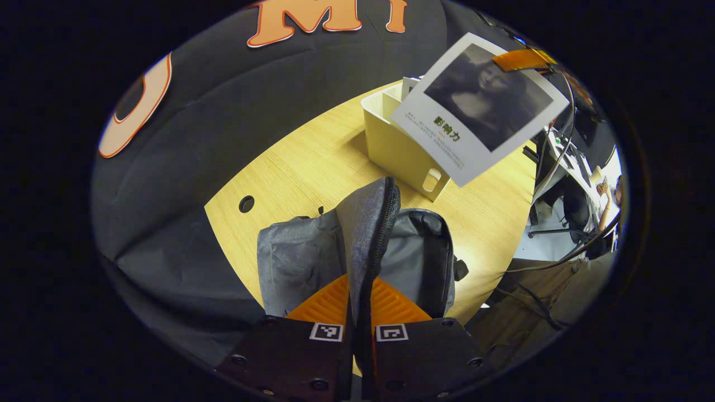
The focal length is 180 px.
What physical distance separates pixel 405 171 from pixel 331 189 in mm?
182

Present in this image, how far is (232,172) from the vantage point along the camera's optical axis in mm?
456

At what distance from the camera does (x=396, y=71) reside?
22.63 inches

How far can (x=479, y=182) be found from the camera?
1.343 feet

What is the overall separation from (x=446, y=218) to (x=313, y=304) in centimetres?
37.4

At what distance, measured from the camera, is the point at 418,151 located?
11.79 inches

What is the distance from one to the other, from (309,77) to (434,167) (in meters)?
0.443

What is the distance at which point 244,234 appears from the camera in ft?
1.294

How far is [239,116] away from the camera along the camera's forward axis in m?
0.331

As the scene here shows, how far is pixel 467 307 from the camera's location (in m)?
0.276

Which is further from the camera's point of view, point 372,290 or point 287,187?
point 287,187

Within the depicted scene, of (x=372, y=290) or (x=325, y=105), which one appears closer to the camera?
(x=372, y=290)

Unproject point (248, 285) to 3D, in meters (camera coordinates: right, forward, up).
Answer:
(-0.258, 0.332, -0.220)

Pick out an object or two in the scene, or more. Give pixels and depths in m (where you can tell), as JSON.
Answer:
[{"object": "cream bookshelf", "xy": [399, 148], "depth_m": 0.330}, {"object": "schoolbag", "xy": [357, 252]}, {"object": "desk", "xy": [313, 162], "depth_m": 0.473}, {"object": "lifted book", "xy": [480, 106]}]

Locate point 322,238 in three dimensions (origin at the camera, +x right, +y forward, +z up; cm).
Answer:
(-6.7, 34.6, -7.7)

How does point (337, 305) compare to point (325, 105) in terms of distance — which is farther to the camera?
point (325, 105)

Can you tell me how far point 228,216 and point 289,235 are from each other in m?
0.241

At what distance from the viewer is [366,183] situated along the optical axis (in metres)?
0.431
